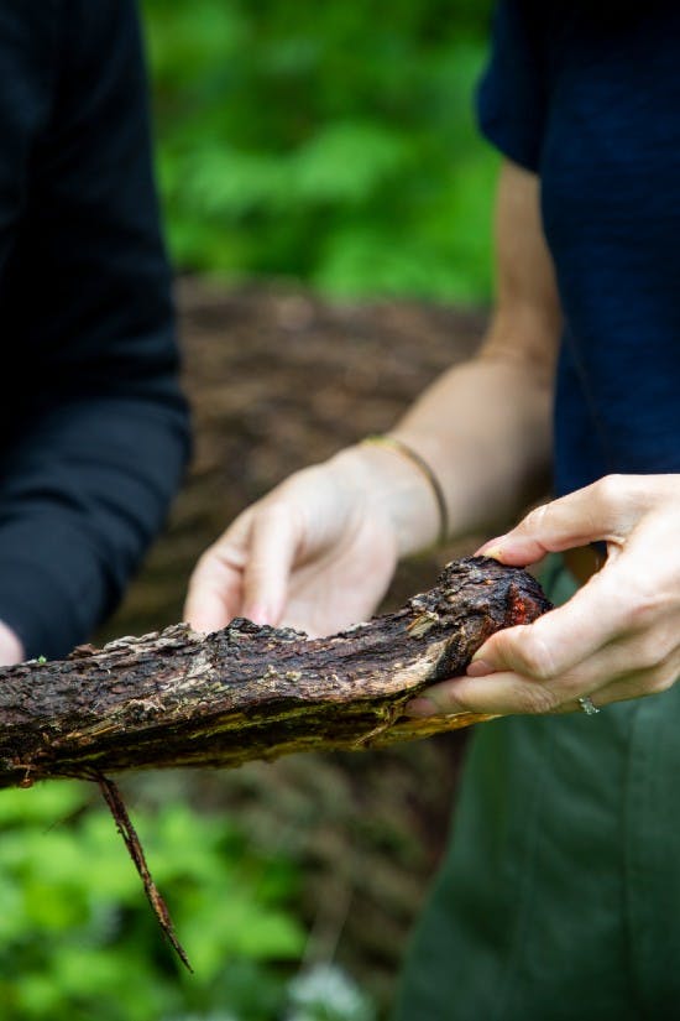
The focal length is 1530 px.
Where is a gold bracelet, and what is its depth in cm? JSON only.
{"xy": [423, 470], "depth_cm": 77.4}
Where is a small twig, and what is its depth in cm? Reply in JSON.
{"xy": [141, 864], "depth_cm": 63.3}
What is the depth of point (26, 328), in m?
0.852
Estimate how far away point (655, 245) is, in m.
0.665
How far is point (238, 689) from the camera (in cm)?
60.7
